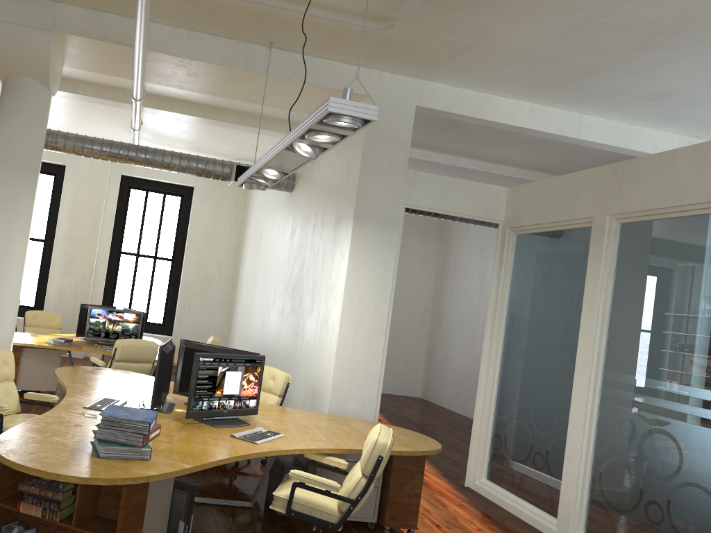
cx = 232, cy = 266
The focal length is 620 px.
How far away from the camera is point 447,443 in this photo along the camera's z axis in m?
9.27

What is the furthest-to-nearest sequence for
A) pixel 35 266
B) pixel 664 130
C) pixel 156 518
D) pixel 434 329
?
pixel 35 266 → pixel 434 329 → pixel 664 130 → pixel 156 518

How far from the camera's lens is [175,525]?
4.15 meters

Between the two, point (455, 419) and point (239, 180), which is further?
point (455, 419)

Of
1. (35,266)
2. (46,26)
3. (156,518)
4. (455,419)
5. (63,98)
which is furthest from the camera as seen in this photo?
(35,266)

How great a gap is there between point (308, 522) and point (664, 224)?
3732mm

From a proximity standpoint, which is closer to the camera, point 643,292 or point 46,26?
point 643,292

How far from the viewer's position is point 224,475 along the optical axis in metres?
6.05

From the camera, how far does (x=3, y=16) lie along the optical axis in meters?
6.13

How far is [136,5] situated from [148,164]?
4125 millimetres

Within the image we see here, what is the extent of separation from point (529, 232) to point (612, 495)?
2737 mm

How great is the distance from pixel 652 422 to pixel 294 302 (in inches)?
178

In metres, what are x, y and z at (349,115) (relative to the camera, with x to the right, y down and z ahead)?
(0.67, -0.87, 3.53)

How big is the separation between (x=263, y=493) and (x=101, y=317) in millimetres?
4313

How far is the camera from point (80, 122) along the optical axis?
36.5ft

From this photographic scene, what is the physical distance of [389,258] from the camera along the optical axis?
6772mm

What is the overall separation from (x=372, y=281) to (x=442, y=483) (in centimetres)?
243

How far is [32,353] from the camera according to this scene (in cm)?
840

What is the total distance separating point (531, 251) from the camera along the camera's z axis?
6573mm

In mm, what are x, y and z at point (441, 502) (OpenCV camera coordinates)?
(2096, 2367, 6183)

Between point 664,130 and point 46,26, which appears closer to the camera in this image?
point 46,26

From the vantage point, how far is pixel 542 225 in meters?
6.37

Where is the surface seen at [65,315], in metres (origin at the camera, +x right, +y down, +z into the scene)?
(-3.43, 1.01, 12.65)
